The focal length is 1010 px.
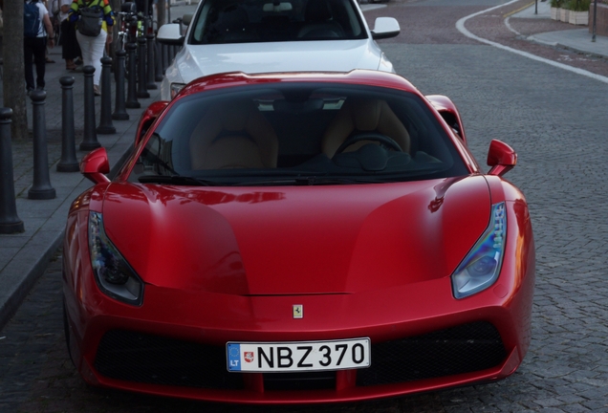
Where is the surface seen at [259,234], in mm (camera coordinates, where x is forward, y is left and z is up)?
(3818, 168, -107)

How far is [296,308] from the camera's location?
346 centimetres

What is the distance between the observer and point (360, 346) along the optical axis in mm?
3400

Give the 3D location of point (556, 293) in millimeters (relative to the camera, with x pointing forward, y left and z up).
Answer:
(5414, -1355, -464)

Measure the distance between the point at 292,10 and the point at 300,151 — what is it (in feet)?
17.0

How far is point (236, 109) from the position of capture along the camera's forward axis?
491 cm

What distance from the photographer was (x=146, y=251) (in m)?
3.77

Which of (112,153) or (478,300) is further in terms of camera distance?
(112,153)

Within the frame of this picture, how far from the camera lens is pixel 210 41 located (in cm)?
939

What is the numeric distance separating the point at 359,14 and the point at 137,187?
5.76m

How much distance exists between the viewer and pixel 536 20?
38000 mm

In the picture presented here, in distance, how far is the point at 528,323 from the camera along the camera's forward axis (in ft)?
12.5

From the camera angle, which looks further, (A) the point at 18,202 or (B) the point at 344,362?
(A) the point at 18,202

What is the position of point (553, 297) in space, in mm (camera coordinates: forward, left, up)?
(5324, -1312, -481)

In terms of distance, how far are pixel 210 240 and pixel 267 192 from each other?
45 centimetres

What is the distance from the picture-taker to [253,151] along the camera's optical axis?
4734 millimetres

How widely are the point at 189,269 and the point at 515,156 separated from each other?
182 centimetres

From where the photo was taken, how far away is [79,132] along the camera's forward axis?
11484 millimetres

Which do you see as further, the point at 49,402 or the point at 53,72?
the point at 53,72

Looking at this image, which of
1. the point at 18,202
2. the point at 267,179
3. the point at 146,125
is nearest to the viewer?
the point at 267,179

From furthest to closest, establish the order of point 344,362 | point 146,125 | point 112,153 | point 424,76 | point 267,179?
1. point 424,76
2. point 112,153
3. point 146,125
4. point 267,179
5. point 344,362

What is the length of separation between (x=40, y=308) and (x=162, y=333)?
6.68ft

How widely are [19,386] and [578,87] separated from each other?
45.6 ft
